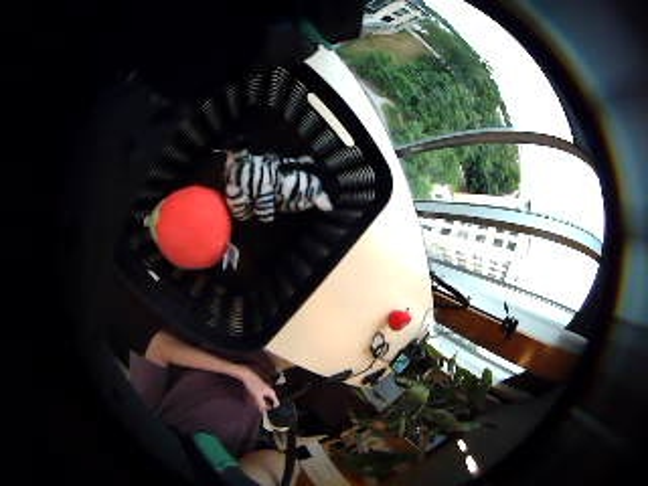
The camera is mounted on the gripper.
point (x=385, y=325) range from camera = 21.4 in
